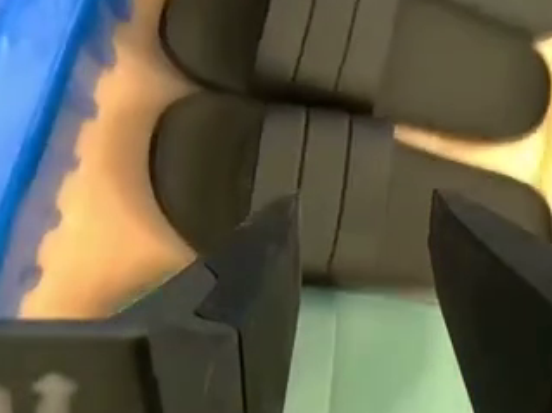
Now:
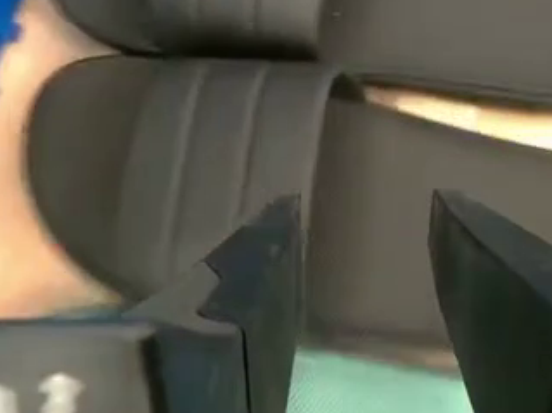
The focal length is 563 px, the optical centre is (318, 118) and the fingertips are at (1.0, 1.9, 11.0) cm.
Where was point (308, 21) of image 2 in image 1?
[372, 88]
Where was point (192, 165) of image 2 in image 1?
[301, 178]
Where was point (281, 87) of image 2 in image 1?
[359, 133]
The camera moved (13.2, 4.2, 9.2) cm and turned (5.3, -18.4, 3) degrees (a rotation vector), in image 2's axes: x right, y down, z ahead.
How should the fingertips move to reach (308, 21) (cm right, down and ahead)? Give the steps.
In image 1: (372, 88)
Lens distortion: small
Without the rotation = (372, 88) rotated by (-5.3, 18.4, -3) degrees = (567, 132)
Disparity in x = 567 - 308 = 259 px
Pixels from centre = 567 - 318 = 249 px
Depth = (focal length * move right - pixels from centre * move ahead) / disparity = (563 * 13.2 - 249 * 9.2) / 259 = (7431.6 - 2290.8) / 259 = 5140.8 / 259 = 19.8 cm
Right of the camera = (x - centre x) * depth / focal length = (308 - 318) * 19.8 / 563 = -0.4 cm
Down from the camera = (y - centre y) * depth / focal length = (21 - 118) * 19.8 / 563 = -3.4 cm
From the fingertips = (right, down, depth) - fingertips = (-0.4, -3.4, 19.8) - (1.0, 1.9, 11.0) = (-1.4, -5.3, 8.8) cm
Between the fingers? no
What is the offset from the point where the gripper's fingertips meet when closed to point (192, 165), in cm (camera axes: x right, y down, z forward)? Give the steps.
In image 1: (301, 178)
Lens distortion: small
Without the rotation = (301, 178) rotated by (-5.3, 18.4, -3) degrees = (493, 232)
Disparity in x = 493 - 192 = 301 px
Pixels from centre = 493 - 318 = 175 px
Depth = (focal length * move right - pixels from centre * move ahead) / disparity = (563 * 13.2 - 175 * 9.2) / 301 = (7431.6 - 1610) / 301 = 5821.6 / 301 = 19.3 cm
Right of the camera = (x - centre x) * depth / focal length = (192 - 318) * 19.3 / 563 = -4.3 cm
Down from the camera = (y - centre y) * depth / focal length = (165 - 118) * 19.3 / 563 = 1.6 cm
From the fingertips = (right, down, depth) - fingertips = (-4.3, 1.6, 19.3) - (1.0, 1.9, 11.0) = (-5.3, -0.3, 8.3) cm
Between the fingers? no
